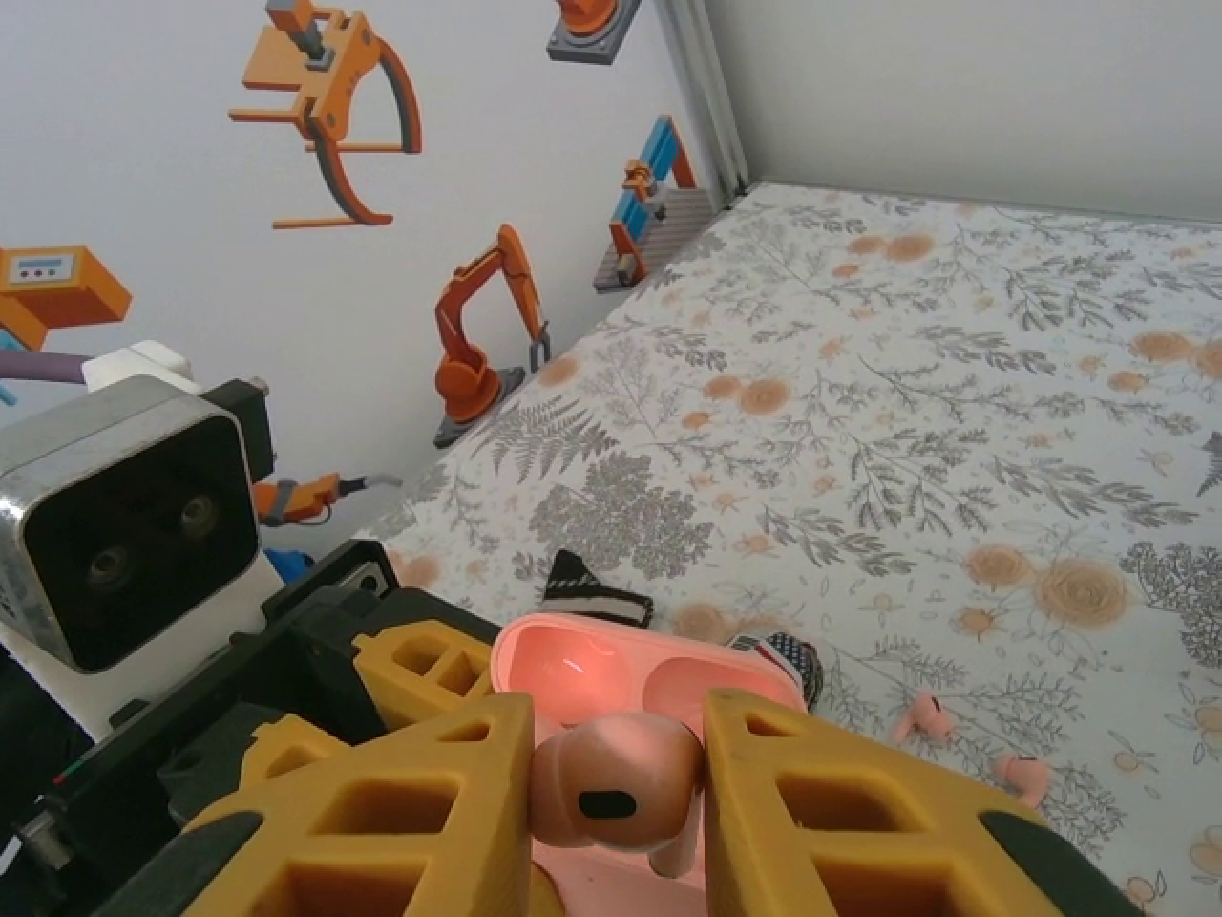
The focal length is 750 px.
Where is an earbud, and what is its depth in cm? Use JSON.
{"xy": [617, 782], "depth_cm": 8.3}
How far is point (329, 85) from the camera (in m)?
0.60
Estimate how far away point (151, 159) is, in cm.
54.6
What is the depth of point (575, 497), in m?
0.59
